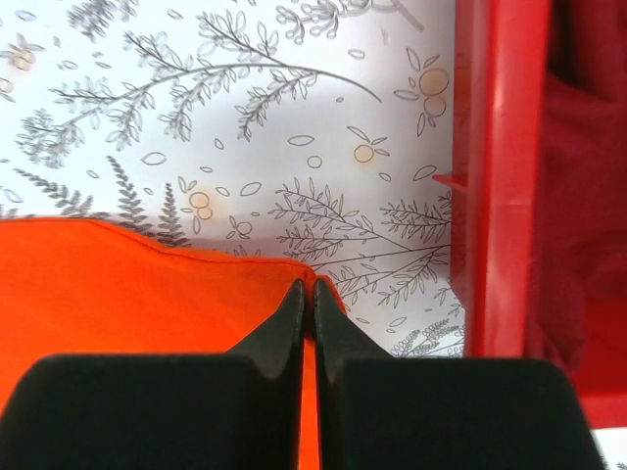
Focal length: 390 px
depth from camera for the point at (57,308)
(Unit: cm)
Somewhere near 18.9cm.
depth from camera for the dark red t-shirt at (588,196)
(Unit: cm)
Somewhere near 16.7cm.
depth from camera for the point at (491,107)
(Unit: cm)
Somewhere near 9.5cm.
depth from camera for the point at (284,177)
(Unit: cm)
Somewhere near 17.6cm.
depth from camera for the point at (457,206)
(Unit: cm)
Somewhere near 16.8cm.
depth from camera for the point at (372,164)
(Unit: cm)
Somewhere near 17.5cm.
